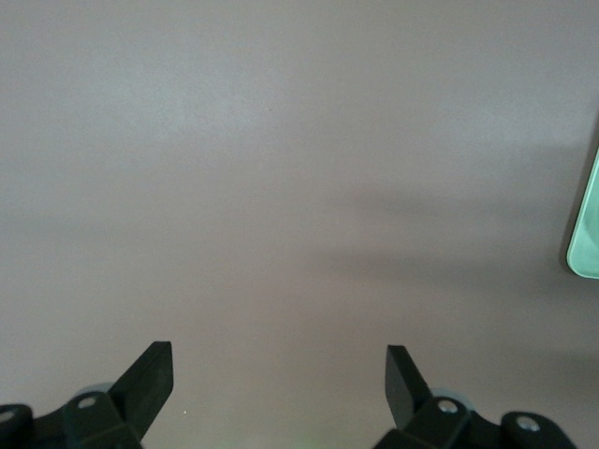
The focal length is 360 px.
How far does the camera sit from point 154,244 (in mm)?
547

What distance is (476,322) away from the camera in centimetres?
56.5

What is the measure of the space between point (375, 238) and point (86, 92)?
460 millimetres

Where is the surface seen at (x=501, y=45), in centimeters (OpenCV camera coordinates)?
(26.5, -24.5, 48.0)

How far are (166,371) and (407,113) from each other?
1.517 ft

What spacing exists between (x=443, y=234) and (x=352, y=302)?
17.1 cm

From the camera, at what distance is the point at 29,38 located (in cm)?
48.8

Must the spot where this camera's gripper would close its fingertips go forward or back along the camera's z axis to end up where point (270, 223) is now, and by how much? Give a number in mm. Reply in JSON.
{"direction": "forward", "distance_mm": 373}

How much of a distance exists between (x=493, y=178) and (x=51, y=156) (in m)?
0.640

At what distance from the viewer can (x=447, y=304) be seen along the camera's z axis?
0.560 m

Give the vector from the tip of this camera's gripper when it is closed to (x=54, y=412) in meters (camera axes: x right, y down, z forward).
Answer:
(-0.063, -0.007, -0.057)

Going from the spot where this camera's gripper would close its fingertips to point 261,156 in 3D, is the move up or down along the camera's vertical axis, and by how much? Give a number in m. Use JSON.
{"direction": "up", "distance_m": 0.165}

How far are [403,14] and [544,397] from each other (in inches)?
24.76

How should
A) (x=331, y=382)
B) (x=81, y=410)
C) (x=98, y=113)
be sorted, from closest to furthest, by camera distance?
(x=81, y=410), (x=98, y=113), (x=331, y=382)

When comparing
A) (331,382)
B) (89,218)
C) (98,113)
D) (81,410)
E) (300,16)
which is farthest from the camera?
(331,382)

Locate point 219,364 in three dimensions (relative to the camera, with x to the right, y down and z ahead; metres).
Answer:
(-0.135, 0.221, 0.589)

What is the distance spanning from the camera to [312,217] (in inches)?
21.03

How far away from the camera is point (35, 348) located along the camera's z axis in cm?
58.8

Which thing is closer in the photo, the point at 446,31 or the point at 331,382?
the point at 446,31

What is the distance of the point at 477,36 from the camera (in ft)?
1.569

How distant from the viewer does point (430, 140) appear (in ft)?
1.666

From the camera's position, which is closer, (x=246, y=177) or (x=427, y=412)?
(x=427, y=412)

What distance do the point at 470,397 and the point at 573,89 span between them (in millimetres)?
488

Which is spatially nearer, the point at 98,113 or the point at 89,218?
the point at 98,113

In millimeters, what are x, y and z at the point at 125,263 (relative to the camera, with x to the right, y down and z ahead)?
(-271, 53, 554)

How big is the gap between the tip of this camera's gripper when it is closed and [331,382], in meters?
0.471

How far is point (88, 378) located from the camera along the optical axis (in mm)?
598
